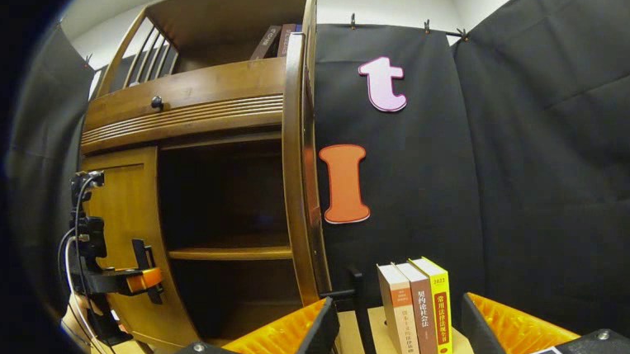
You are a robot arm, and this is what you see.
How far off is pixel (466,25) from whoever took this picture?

Maybe 1.714 meters.

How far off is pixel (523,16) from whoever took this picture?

Maybe 0.603 meters.

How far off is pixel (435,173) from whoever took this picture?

Maybe 0.970 meters.

